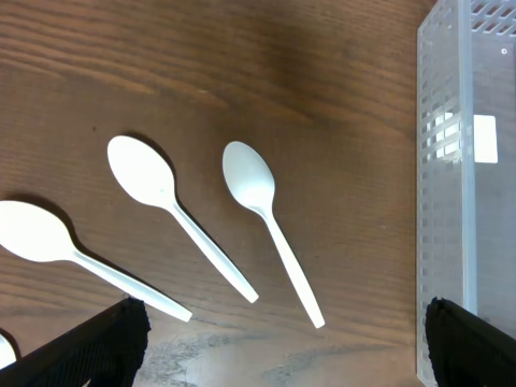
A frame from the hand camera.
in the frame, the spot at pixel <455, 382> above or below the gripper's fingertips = Below
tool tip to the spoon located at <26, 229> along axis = 15 cm
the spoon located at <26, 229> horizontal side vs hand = Left
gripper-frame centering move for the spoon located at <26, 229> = 19 cm to the left and 7 cm down
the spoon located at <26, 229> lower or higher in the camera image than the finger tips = Higher
